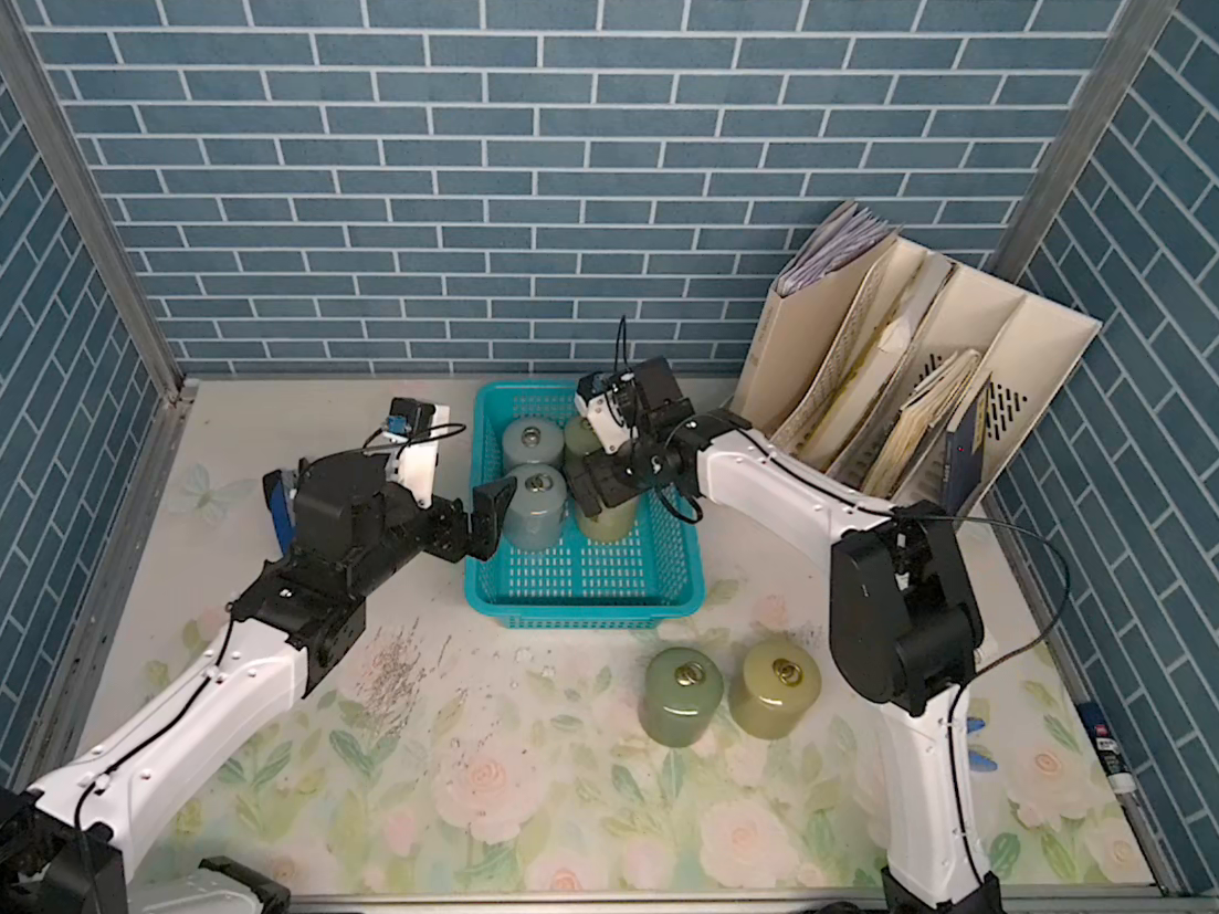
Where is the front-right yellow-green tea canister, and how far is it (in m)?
(774, 690), 0.839 m
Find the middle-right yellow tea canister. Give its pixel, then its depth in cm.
(613, 522), 102.7 cm
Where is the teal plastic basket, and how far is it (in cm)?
(494, 407), 108.7 cm
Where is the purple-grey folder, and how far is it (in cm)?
(853, 229), 99.1 cm
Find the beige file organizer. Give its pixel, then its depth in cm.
(926, 377), 94.1 cm
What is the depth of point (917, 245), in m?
1.018
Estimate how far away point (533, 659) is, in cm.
94.9
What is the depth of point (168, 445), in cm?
118.2
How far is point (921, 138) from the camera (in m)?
0.982
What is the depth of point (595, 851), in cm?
81.8
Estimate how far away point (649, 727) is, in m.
0.892
